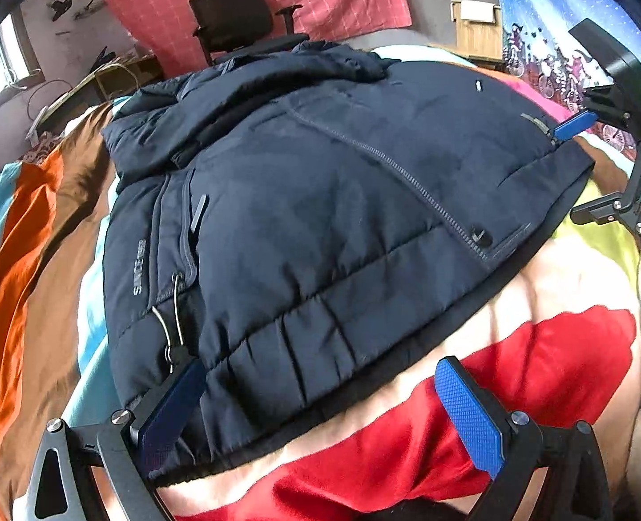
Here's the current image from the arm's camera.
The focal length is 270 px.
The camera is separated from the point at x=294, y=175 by 188 millimetres.
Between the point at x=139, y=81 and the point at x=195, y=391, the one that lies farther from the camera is the point at x=139, y=81.
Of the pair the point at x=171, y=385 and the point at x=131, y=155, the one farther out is the point at x=131, y=155.
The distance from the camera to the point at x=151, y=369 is 118 millimetres.
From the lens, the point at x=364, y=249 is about 147 millimetres away.
